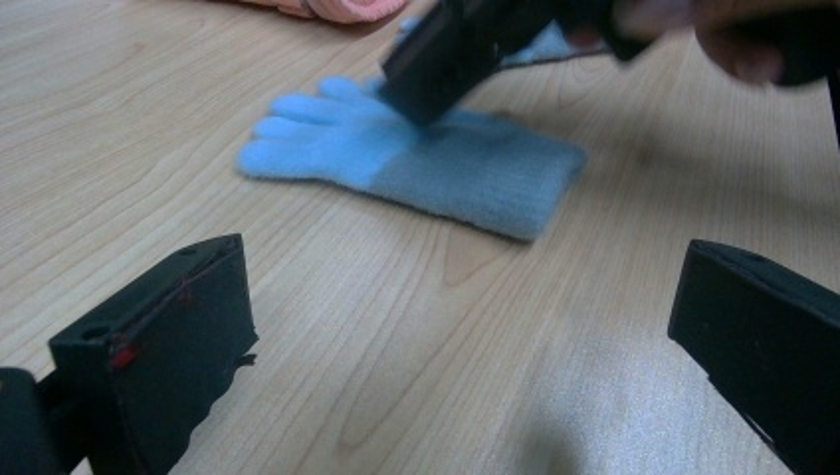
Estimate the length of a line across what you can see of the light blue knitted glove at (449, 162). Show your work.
Actual span ≈ 13.0 cm
Opposite edges: (262, 119), (565, 189)
Span in pixels = √((565 − 262)² + (189 − 119)²) = 311 px
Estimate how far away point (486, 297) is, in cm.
14.1
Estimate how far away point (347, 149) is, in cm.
17.0
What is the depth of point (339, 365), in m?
0.123
